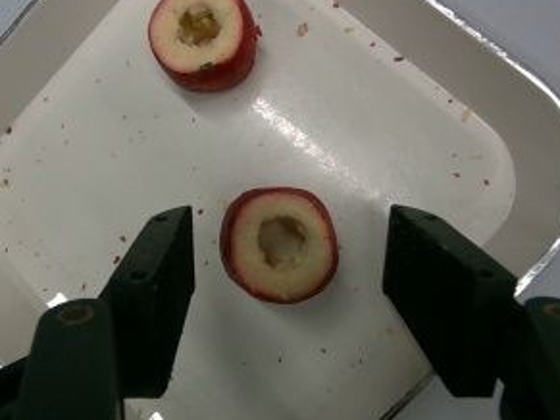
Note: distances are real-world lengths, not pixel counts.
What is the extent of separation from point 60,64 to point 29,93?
1.4cm

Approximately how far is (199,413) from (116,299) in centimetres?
7.1

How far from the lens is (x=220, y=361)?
121mm

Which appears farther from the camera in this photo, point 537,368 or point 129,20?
point 129,20

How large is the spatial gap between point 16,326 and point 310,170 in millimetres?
101

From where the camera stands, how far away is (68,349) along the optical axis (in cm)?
5.5

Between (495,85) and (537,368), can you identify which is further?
(495,85)

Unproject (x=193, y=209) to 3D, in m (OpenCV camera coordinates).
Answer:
(-0.026, 0.000, 0.125)

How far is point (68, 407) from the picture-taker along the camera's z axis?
0.046 m

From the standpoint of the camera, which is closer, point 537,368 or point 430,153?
point 537,368

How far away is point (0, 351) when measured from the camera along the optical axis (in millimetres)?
114

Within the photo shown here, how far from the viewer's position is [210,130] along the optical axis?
0.126 metres

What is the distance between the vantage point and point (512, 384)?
2.55 inches

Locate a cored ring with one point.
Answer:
[280,243]

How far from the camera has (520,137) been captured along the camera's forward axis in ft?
0.366

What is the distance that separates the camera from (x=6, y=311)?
4.87 inches

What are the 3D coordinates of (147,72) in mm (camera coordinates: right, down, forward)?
(-43, -44, 131)
